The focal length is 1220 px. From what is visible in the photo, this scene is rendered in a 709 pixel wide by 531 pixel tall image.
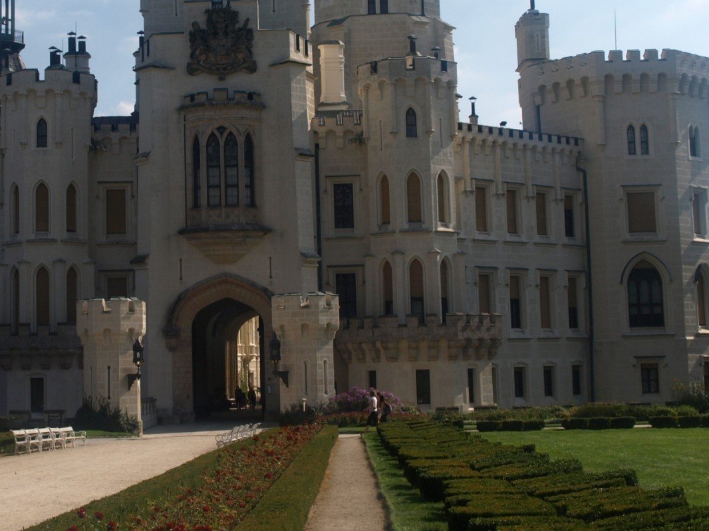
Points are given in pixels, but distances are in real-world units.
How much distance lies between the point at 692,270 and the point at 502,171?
32.4 feet

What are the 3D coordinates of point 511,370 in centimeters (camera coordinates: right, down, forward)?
(692, 461, 5501)

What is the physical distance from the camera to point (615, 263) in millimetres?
57449

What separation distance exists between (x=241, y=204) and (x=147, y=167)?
13.8 feet

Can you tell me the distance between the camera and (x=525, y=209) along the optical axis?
185 feet

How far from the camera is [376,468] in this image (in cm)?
2626

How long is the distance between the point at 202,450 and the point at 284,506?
1680cm

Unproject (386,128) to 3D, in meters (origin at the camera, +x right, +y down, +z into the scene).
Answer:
(1.32, -5.72, 50.92)

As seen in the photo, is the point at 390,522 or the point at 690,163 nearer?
the point at 390,522

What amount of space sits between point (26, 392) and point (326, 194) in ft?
50.3

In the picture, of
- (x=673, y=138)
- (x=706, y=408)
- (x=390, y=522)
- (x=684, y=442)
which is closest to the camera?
(x=390, y=522)

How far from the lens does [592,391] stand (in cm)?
5774

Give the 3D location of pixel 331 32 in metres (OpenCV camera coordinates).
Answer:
(-1.13, -11.56, 60.18)

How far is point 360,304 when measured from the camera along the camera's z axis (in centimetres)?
5205

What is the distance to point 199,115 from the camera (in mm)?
49340

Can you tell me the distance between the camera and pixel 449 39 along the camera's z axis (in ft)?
200

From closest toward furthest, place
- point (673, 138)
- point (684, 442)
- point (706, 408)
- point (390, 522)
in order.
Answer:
point (390, 522) < point (684, 442) < point (706, 408) < point (673, 138)

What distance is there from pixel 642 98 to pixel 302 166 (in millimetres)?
17911

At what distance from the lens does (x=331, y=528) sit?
1756 centimetres

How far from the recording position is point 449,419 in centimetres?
4097

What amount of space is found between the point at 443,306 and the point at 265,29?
13787mm

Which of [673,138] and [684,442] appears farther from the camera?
[673,138]

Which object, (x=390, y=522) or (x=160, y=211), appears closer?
(x=390, y=522)
